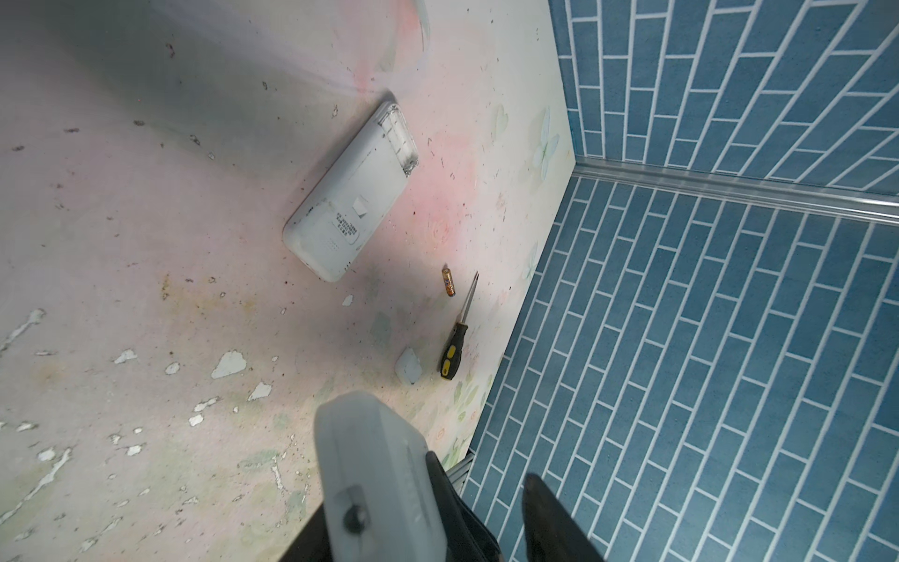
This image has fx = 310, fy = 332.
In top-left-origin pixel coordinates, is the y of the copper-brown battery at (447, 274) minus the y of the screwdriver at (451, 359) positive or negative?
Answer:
negative
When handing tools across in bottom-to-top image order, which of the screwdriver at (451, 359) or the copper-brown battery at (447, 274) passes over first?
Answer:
the screwdriver
